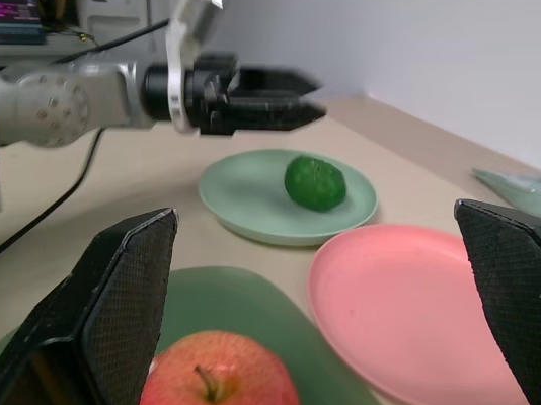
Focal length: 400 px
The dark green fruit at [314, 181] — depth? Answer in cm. 41.8
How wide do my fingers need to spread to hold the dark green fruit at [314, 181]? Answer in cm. 6.9
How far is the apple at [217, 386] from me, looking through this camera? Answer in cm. 17.3
